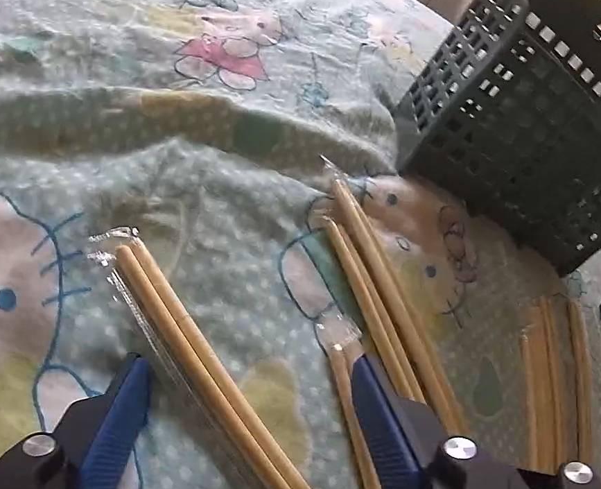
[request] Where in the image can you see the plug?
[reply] This image doesn't seem to have a plug in it.
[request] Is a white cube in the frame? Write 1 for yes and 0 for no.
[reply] 0
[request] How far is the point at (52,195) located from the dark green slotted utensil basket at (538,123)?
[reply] 23.2 cm.
